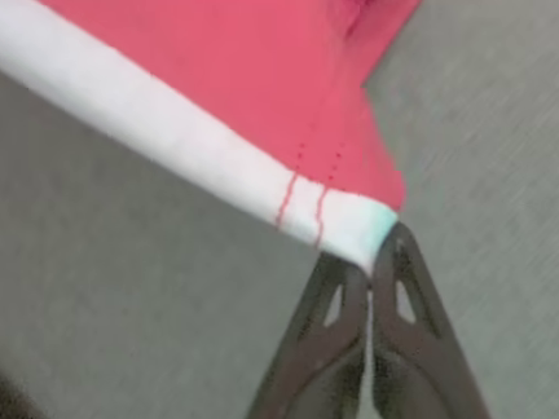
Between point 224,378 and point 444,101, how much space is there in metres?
0.116

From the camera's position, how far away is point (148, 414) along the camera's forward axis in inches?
8.65

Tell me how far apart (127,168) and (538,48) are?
0.460ft

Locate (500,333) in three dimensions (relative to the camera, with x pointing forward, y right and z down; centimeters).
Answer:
(20.2, 7.2, 4.0)

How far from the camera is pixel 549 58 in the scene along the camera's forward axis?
0.199 metres

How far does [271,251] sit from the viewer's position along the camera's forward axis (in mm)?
208

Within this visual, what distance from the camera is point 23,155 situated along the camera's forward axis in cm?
22.0

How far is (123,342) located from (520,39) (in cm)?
16.5

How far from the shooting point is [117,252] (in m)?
0.218

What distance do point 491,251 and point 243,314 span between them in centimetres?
8.3

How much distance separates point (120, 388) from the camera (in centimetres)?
22.1

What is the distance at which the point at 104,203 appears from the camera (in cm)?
21.7

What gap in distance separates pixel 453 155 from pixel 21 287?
150 mm

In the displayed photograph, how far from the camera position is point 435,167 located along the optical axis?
202 mm

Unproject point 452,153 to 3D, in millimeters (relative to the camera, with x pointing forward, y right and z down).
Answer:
(201, 56, -18)

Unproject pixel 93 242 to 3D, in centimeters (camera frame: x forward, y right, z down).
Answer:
(21.9, -6.0, 1.1)

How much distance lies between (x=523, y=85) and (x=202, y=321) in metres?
0.130

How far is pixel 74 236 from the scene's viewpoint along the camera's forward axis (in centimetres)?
22.0
